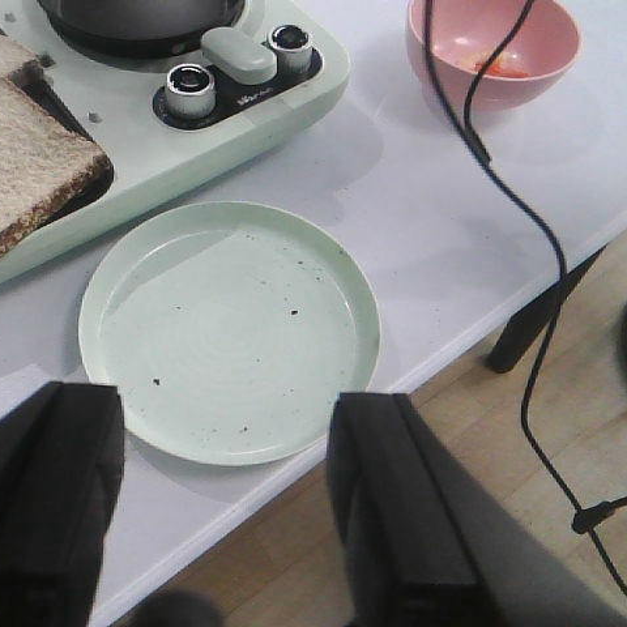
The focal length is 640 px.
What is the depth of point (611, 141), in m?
0.520
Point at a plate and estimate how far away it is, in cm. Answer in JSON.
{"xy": [229, 319], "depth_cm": 41.1}
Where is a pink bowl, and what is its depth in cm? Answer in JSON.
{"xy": [468, 26], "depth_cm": 55.5}
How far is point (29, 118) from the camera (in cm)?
40.1
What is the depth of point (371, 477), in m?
0.089
